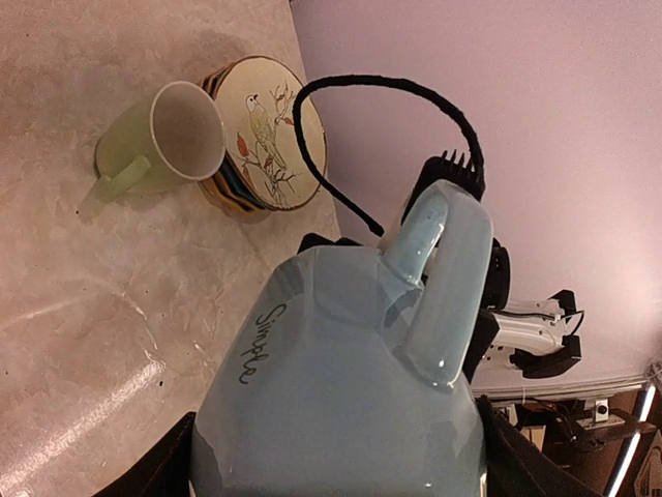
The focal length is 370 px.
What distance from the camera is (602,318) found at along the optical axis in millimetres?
638

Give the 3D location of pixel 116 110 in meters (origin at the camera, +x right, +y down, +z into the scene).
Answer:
(-0.207, -0.133, 0.291)

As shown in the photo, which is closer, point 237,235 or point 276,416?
point 276,416

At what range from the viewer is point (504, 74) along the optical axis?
1.944ft

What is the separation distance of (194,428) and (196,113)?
0.269 m

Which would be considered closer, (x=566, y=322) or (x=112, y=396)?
(x=112, y=396)

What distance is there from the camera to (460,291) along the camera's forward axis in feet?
0.274

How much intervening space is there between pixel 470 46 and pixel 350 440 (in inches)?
29.04

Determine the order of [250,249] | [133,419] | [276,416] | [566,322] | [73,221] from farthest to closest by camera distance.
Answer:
[250,249] → [566,322] → [133,419] → [73,221] → [276,416]

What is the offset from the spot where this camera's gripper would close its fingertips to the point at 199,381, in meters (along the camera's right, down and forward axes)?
(-0.146, 0.093, 0.269)

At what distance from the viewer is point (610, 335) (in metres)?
0.637

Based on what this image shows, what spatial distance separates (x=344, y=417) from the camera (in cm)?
6.6

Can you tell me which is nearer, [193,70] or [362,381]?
[362,381]

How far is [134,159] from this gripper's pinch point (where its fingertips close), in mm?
220

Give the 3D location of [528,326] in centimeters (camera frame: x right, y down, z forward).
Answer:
(21.4, 8.4, 35.5)

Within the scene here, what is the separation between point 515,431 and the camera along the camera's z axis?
2.90 inches

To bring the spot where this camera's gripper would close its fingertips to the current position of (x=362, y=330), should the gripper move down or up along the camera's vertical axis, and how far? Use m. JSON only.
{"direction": "up", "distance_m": 0.031}

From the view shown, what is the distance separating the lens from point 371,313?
9.3 centimetres

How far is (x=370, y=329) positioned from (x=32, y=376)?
27.2 centimetres

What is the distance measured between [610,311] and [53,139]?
951 millimetres

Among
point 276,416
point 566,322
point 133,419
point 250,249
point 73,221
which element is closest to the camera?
point 276,416

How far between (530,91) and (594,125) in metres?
0.144

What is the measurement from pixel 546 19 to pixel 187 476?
0.806 metres

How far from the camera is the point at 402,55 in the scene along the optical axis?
25.87 inches

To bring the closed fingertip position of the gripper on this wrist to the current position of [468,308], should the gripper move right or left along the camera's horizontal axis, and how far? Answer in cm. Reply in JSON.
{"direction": "right", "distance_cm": 3.1}

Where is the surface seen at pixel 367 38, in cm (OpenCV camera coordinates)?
(7.4, -43.6, 67.2)

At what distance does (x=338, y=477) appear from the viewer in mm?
56
